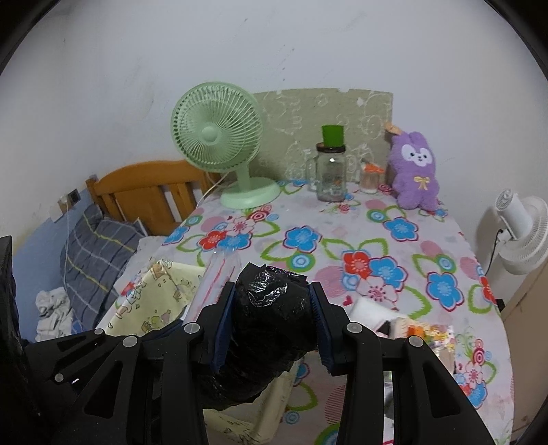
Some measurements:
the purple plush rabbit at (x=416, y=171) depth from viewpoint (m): 0.408
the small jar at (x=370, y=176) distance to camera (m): 0.494
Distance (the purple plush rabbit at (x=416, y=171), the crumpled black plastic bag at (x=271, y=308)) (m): 0.506
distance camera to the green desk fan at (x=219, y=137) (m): 0.387
